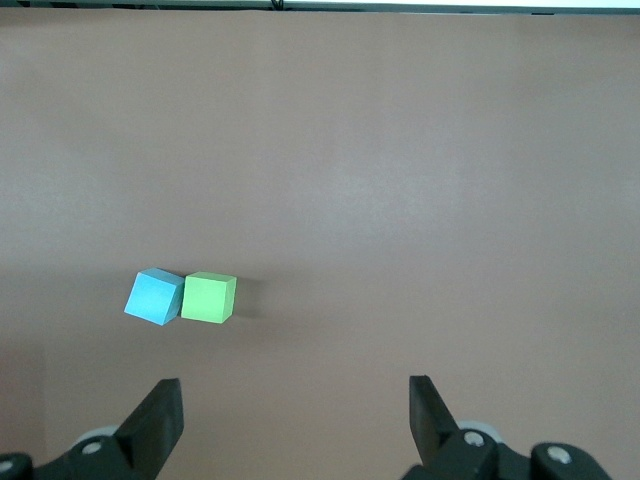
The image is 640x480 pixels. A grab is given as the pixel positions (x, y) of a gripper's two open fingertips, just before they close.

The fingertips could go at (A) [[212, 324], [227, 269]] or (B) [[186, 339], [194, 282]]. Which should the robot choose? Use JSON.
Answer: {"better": "A", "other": "finger_hits_object"}

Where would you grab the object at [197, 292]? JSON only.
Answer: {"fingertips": [[208, 324], [213, 266]]}

